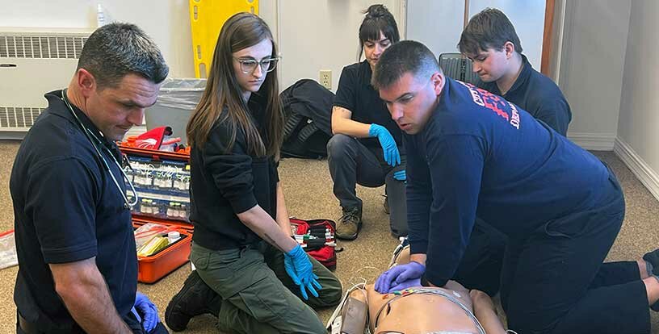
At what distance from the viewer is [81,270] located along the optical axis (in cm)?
129

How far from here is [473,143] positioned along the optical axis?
171cm

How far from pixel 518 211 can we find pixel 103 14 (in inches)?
127

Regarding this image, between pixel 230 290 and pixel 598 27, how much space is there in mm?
2986

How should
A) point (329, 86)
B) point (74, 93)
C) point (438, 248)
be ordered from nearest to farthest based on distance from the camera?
point (74, 93) → point (438, 248) → point (329, 86)

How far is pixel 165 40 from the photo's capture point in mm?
4344

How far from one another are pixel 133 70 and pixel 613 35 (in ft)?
11.5

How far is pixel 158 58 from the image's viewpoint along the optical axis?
1.36 meters

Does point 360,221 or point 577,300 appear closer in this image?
point 577,300

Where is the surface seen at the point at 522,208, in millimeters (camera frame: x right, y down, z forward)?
(539, 116, 1914)

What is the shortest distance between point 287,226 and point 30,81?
270 centimetres

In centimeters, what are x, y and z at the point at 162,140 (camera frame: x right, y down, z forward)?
(-79, -12, 324)

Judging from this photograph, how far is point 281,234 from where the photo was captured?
217cm

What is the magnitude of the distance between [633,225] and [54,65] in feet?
11.2

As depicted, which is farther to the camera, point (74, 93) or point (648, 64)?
point (648, 64)

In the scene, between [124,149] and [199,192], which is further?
[124,149]

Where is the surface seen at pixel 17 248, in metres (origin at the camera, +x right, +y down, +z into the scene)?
(-0.65, 0.17, 1.42)

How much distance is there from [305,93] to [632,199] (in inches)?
73.4

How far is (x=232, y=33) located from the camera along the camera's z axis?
2041 mm

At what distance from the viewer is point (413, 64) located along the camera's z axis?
1739 mm

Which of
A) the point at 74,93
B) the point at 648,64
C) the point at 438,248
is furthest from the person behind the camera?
the point at 648,64

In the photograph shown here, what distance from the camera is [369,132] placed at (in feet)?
9.62

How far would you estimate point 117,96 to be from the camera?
52.2 inches
